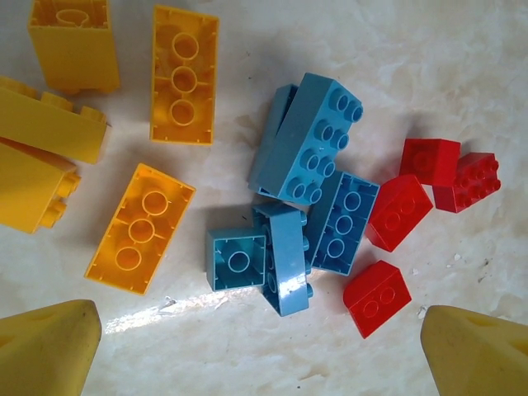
The orange-yellow lego near <157, 200> has a depth from the camera of 171 millimeters.
The left/right displacement of the yellow lego near <186, 35> relative to the tool tip is 37 millimeters left.
The gripper's vertical error to the yellow lego near <186, 35>, expressed in its own frame, is 76 millimeters up.
Relative to my fingers, the orange-yellow lego near <157, 200> is on my left.
